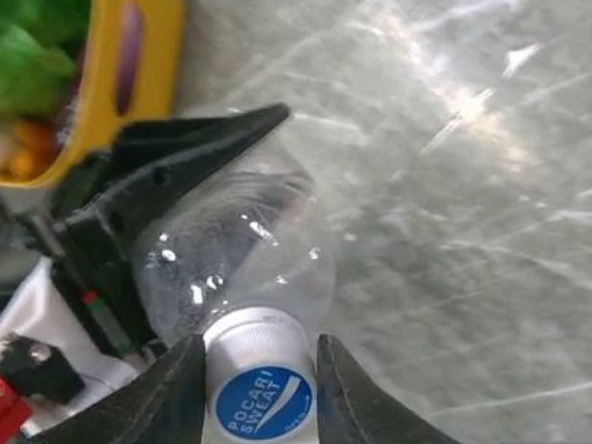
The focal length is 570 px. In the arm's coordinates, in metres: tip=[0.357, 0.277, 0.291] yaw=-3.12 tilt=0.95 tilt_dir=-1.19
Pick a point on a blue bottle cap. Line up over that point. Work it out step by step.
Blue bottle cap: at (262, 401)
Going straight down, the gripper lands at: (259, 349)
Offset right in the picture: about 0.003 m
Offset up in the picture: about -0.013 m
Picture right, in the arm's axes = (cos(yaw), sin(yaw)) = (cos(-3.12), sin(-3.12)) = (-1.000, -0.022)
Picture up, in the arm's axes = (-sin(yaw), cos(yaw)) = (0.022, -1.000)
Move = offset right * picture right + offset up * picture up = 0.003 * (-1.000, -0.022) + (-0.013) * (0.022, -1.000) = (-0.003, 0.013) m
Goal = tip + move = (0.357, 0.277) + (-0.003, 0.013) = (0.354, 0.290) m
Length of the move = sqrt((-0.003)^2 + 0.013^2) = 0.013 m
Already lined up (within 0.02 m)? 0.013 < 0.02, so yes
